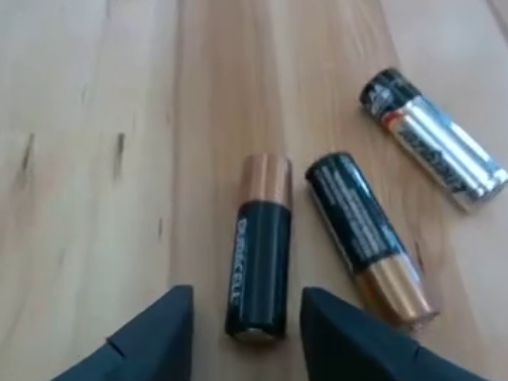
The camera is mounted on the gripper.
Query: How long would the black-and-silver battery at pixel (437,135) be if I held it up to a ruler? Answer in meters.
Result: 0.049 meters
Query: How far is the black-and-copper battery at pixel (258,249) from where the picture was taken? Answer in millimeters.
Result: 107 millimeters
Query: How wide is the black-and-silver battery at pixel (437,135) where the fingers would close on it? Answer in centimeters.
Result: 1.5 centimeters
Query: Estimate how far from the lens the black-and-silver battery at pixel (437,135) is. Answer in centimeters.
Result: 12.9 centimeters
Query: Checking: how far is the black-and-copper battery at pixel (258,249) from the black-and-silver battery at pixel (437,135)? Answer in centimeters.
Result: 6.5 centimeters
